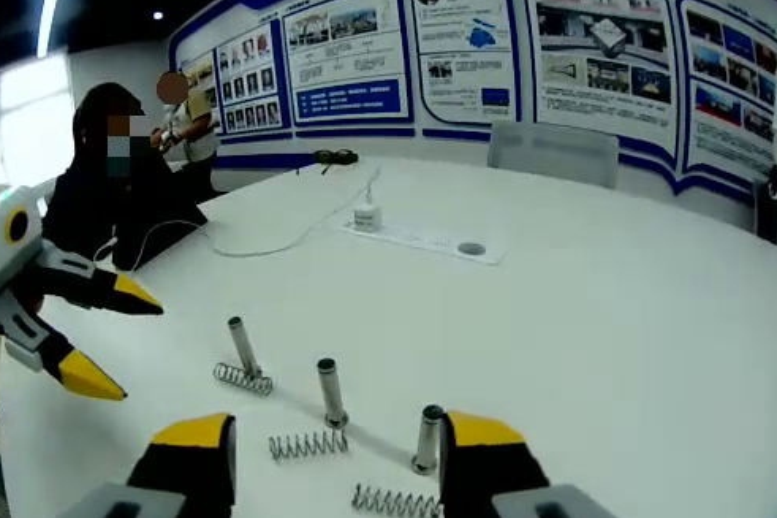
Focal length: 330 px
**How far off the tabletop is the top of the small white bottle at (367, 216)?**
42 millimetres

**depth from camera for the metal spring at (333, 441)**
200 millimetres

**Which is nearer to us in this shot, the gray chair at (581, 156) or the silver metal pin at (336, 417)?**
the silver metal pin

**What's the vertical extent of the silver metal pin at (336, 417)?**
57 millimetres

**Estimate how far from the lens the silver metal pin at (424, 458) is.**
167 millimetres

